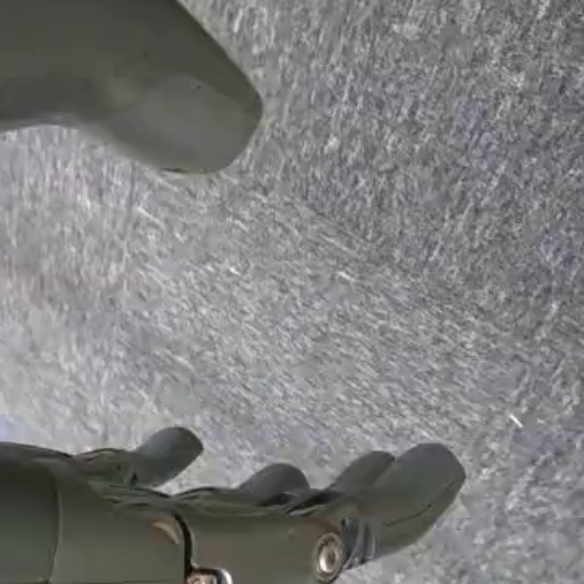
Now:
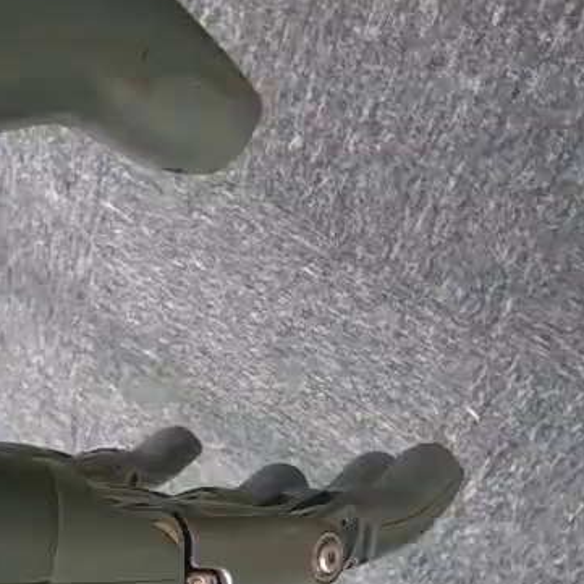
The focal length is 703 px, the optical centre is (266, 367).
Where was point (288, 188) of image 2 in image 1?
[324, 191]
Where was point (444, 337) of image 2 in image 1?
[485, 342]
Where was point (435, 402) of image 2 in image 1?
[476, 409]
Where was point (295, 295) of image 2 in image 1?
[330, 300]
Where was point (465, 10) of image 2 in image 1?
[508, 4]
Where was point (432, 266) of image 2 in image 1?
[474, 268]
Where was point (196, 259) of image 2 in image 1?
[230, 264]
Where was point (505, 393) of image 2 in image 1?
[550, 400]
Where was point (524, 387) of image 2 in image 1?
[570, 393]
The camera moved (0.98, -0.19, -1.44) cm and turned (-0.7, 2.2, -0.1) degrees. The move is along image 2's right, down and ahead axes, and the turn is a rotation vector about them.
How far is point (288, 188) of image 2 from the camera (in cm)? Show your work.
Match in image 1: (324, 191)
Lens distortion: small
With the camera's turn undone = (324, 191) rotated by (0.7, -2.2, 0.1) degrees = (297, 182)
Disparity in x = 297 - 288 = 9 px, too small to triangulate
Estimated depth ≈ 75.1 cm
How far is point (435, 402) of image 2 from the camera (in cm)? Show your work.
Match in image 1: (476, 409)
Lens distortion: small
With the camera's turn undone = (476, 409) rotated by (0.7, -2.2, 0.1) degrees = (447, 400)
Disparity in x = 447 - 435 = 12 px
Pixels from centre = 447 - 266 = 181 px
Depth = (focal length * move right - pixels from centre * move ahead) / disparity = (703 * 0.98 - 181 * (-1.44)) / 12 = (688.94 - (-260.64)) / 12 = 949.58 / 12 = 79.1 cm
